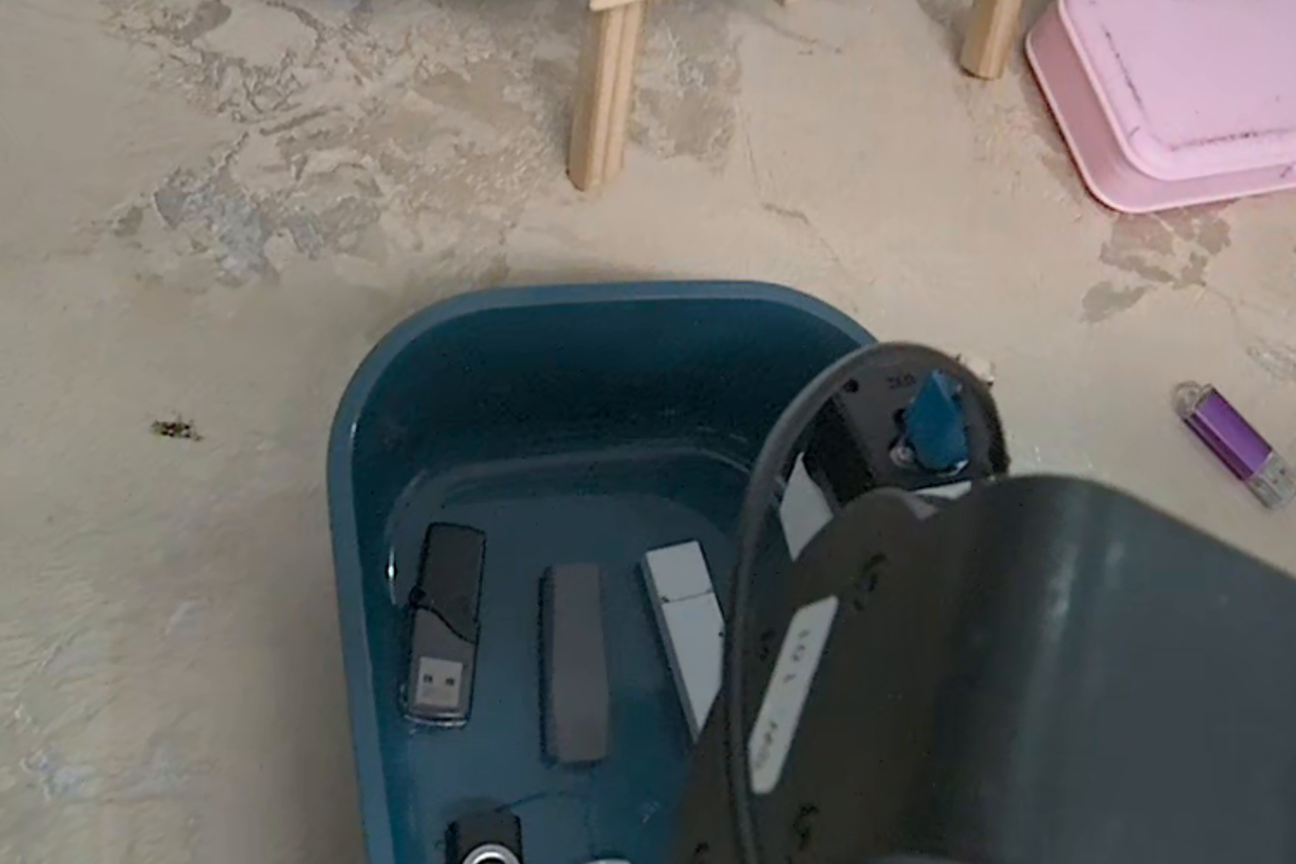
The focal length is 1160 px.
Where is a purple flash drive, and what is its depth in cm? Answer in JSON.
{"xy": [1210, 417], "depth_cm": 43.0}
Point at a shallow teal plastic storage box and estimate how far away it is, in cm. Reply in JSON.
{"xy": [553, 417], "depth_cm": 34.5}
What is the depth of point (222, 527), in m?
0.323
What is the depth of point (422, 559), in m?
0.326
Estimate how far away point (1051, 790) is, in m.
0.085
